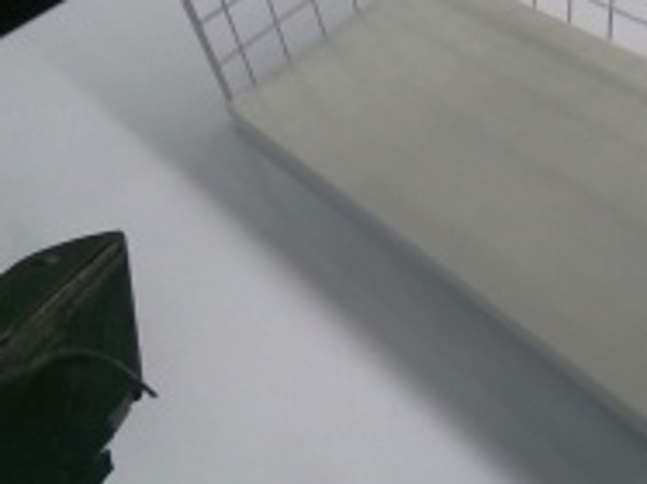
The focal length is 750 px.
As far as I can tell, the point at (427, 226) is 318 mm from the camera.
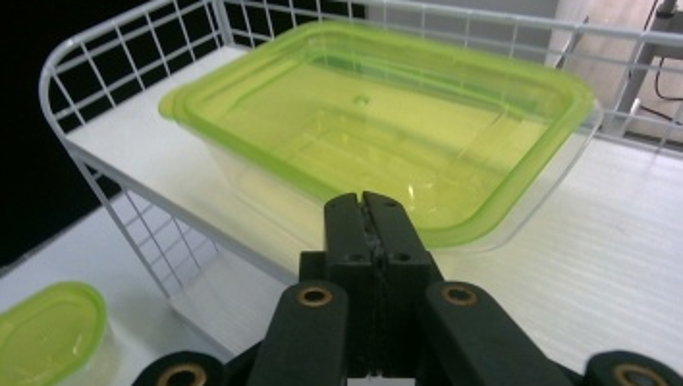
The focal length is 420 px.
As far as I can tell, the point at (531, 6) is 1318 mm from the camera.
